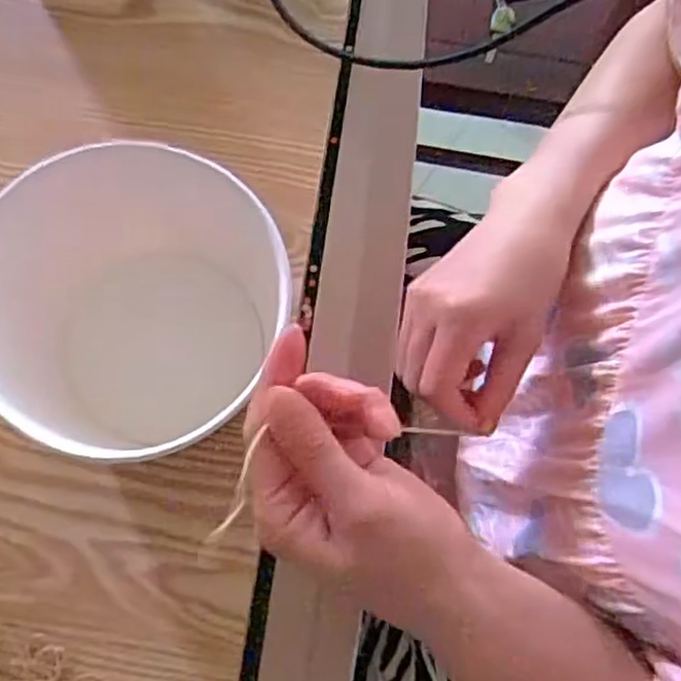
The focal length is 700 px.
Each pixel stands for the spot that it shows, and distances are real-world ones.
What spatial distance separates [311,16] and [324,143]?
0.343 ft

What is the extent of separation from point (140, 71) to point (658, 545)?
45.7 centimetres

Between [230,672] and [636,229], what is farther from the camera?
[230,672]

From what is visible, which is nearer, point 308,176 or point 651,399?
point 651,399

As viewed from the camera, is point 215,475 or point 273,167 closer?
point 215,475

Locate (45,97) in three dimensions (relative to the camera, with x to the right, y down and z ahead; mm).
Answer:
(-219, -181, 506)

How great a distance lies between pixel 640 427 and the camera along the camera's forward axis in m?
0.331

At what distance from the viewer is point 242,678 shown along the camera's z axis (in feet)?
1.428

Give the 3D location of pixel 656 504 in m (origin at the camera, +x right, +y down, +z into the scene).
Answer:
(0.135, 0.071, 0.317)

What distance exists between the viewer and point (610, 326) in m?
0.360

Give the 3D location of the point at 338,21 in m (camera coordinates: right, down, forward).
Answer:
(-0.002, -0.244, 0.538)

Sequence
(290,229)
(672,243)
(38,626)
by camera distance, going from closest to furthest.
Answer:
1. (672,243)
2. (38,626)
3. (290,229)

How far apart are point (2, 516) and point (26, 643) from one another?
79 millimetres

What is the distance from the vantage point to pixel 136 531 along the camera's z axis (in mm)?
442

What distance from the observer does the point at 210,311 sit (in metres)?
0.495

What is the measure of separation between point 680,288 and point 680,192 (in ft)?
0.144

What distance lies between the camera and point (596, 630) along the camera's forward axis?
34.7 centimetres

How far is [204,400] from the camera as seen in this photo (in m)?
0.495

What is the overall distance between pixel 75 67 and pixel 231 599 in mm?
400

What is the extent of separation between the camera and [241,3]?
0.536 m

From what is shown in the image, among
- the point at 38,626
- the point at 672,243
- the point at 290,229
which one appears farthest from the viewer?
the point at 290,229

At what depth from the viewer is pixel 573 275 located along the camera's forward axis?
1.277 feet

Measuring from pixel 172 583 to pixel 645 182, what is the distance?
1.150 ft
